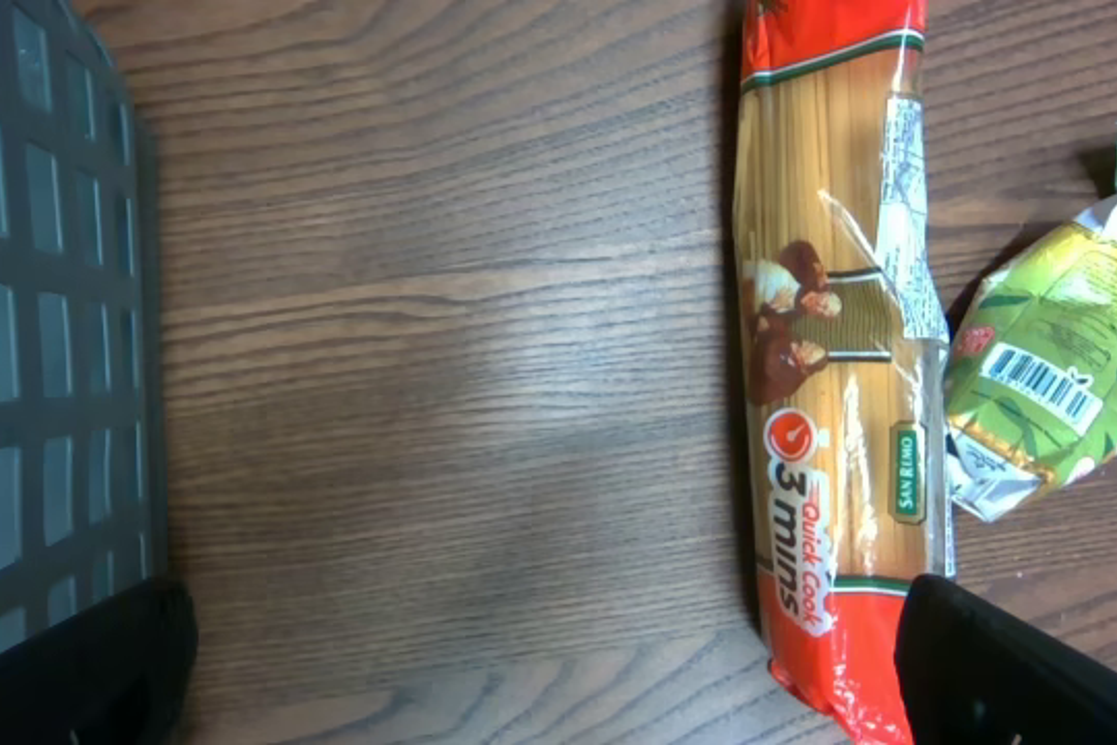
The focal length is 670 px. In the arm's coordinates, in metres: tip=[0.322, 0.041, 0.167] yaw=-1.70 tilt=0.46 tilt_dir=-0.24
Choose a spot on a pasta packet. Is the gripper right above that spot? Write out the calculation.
Pasta packet: pixel (847, 338)
Spot straight below the gripper: (508, 461)
Gap right in the image ≈ 0.111 m
Gap up in the image ≈ 0.048 m
Image right, in the arm's axes = (cos(yaw), sin(yaw)) = (cos(-1.70), sin(-1.70)) = (-0.129, -0.992)
Image up, in the arm's axes = (-sin(yaw), cos(yaw)) = (0.992, -0.129)
Move = gap right × image right + gap up × image up = 0.111 × (-0.129, -0.992) + 0.048 × (0.992, -0.129) = (0.033, -0.116) m
Target = tip + move = (0.322, 0.041) + (0.033, -0.116) = (0.355, -0.075) m
Length of the move = √(0.033² + (-0.116)²) = 0.121 m
Lined up (within 0.02 m)? 0.121 ≥ 0.02, so no
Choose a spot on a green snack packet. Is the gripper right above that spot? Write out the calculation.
Green snack packet: pixel (1072, 361)
Spot straight below the gripper: (508, 461)
Gap right in the image ≈ 0.199 m
Gap up in the image ≈ 0.041 m
Image right, in the arm's axes = (cos(yaw), sin(yaw)) = (cos(-1.70), sin(-1.70)) = (-0.129, -0.992)
Image up, in the arm's axes = (-sin(yaw), cos(yaw)) = (0.992, -0.129)
Move = gap right × image right + gap up × image up = 0.199 × (-0.129, -0.992) + 0.041 × (0.992, -0.129) = (0.015, -0.203) m
Target = tip + move = (0.322, 0.041) + (0.015, -0.203) = (0.337, -0.162) m
Length of the move = √(0.015² + (-0.203)²) = 0.204 m
Lined up (within 0.02 m)? 0.204 ≥ 0.02, so no
